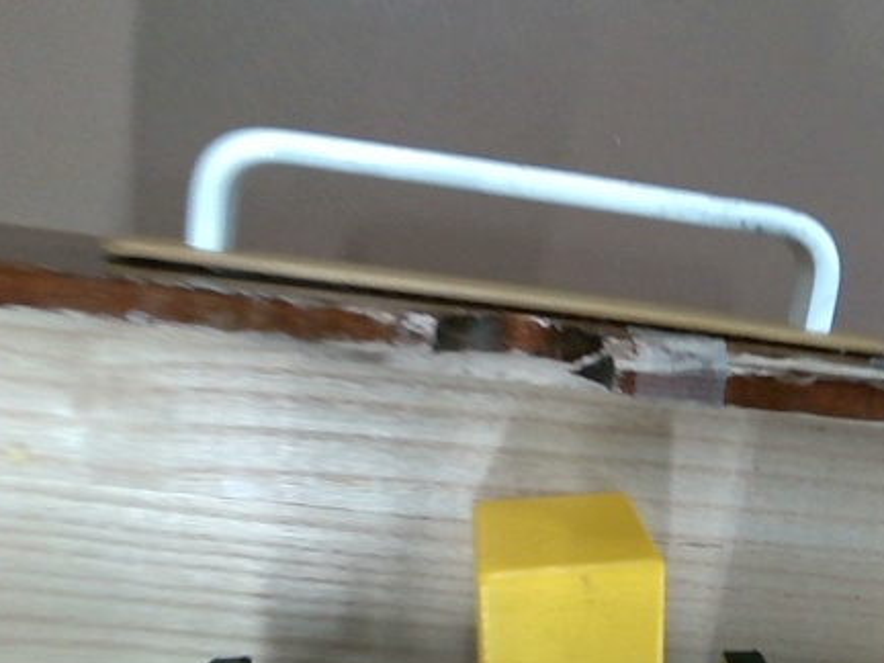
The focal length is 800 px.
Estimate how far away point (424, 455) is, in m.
0.241
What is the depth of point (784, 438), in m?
0.251
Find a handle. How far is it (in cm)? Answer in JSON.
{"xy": [240, 150], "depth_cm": 18.6}
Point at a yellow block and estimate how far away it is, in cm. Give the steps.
Position in the image: (567, 565)
Endpoints: (477, 616), (663, 608)
Apparent span = sqrt((663 - 477)**2 + (616 - 608)**2) = 186 px
True span ~ 4.8 cm
Depth = focal length * true span / apparent span = 800 * 4.8 / 186 = 20.6 cm
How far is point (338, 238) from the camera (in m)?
0.333
